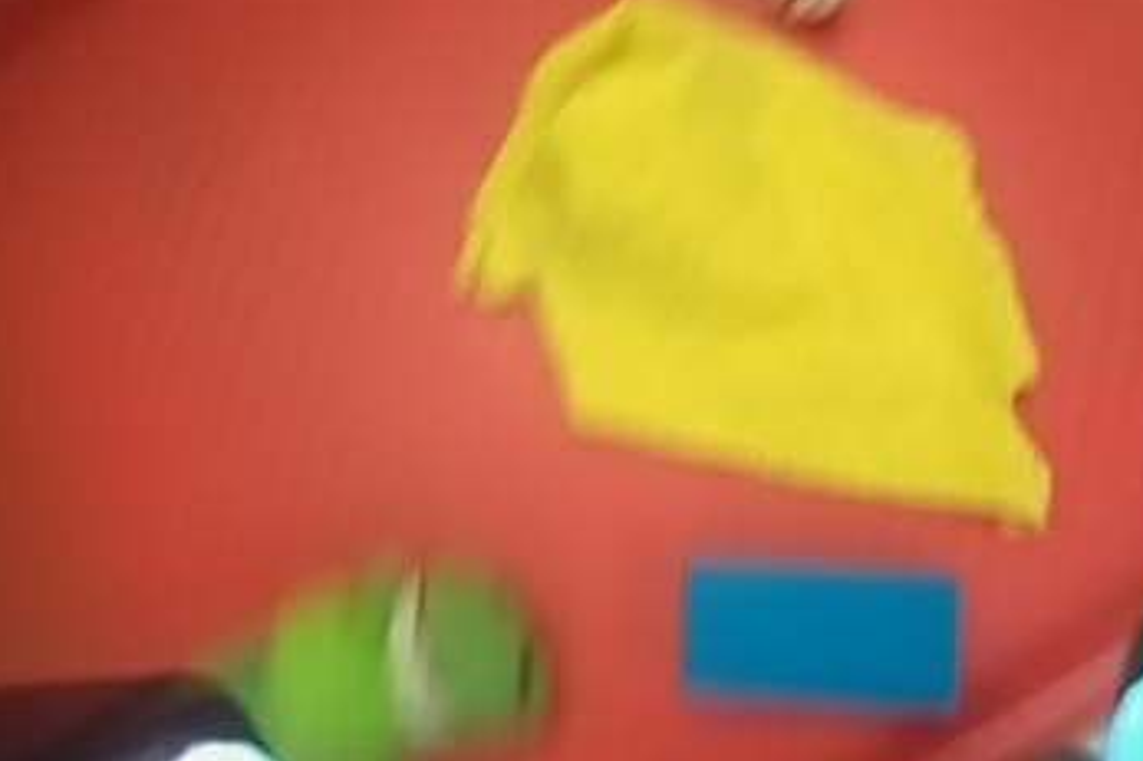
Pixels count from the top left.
The estimate for the length of the cloth is 15.3 cm.
The cloth is approximately 10.6 cm in width.
The estimated length of the blue block is 6.7 cm.
Of the plush toy and the tray, the more distant from the viewpoint is the tray.
Taking depth into account, the cloth at (x=755, y=265) and the blue block at (x=825, y=634) are 9.4 cm apart.
The real width of the blue block is roughly 3.3 cm.
